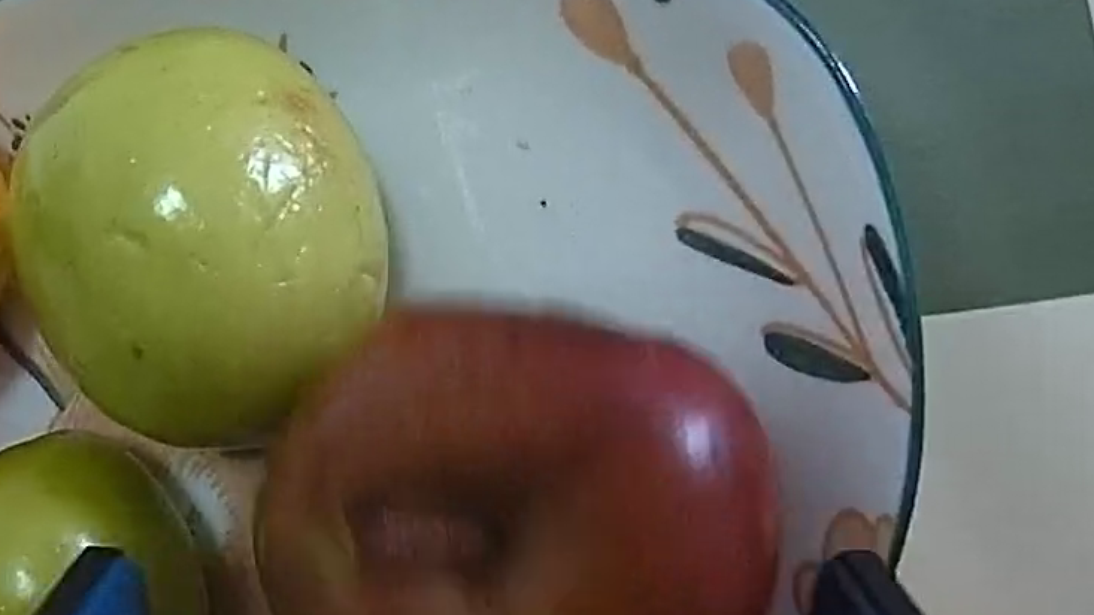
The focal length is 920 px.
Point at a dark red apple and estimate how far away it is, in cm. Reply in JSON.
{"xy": [520, 523], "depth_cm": 9.0}
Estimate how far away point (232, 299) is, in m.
0.111
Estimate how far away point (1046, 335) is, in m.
0.129
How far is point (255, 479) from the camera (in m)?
0.157
